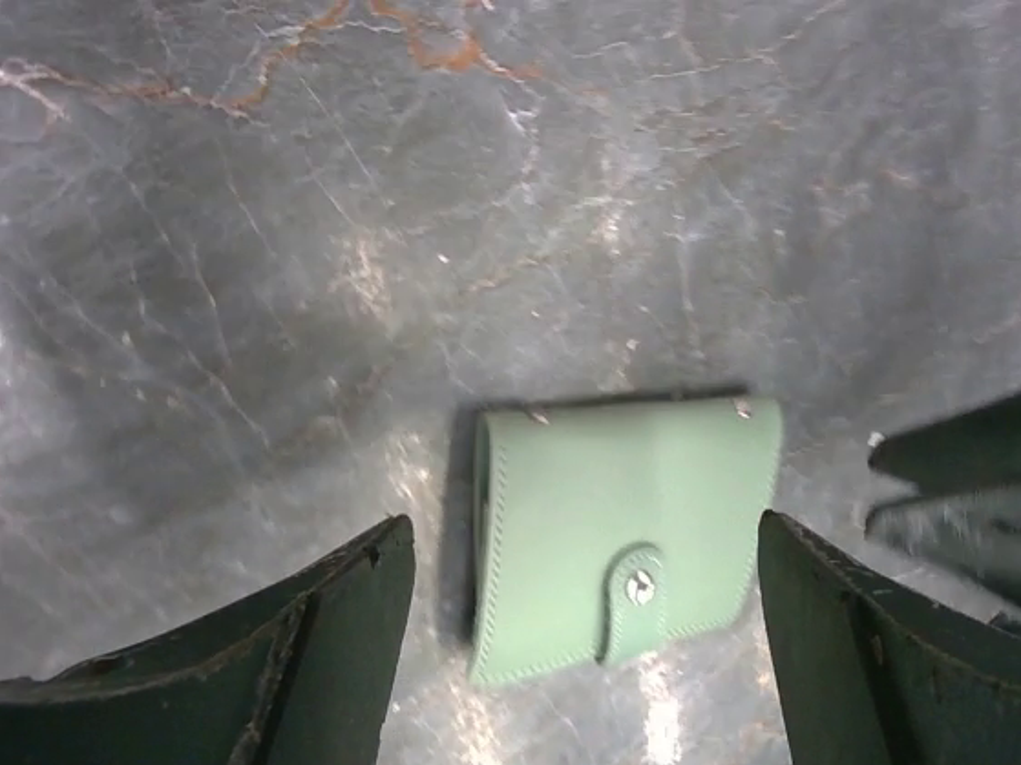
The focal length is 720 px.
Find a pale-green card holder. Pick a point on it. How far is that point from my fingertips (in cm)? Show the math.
Where the fingertips would meet: at (583, 535), depth ~ 14.9 cm
Pale-green card holder: at (616, 512), depth ~ 20.7 cm
Ahead = object depth - fingertip depth = 20.7 - 14.9 = 5.8 cm
Right of the fingertips ~ 0.9 cm
Down from the fingertips ~ 0.1 cm
Straight-line distance = sqrt(ahead**2 + right**2 + down**2) = sqrt(5.8**2 + 0.9**2 + 0.1**2) = 5.9 cm
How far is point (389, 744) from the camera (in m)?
0.203
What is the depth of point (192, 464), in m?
0.155
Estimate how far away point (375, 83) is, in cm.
15.4
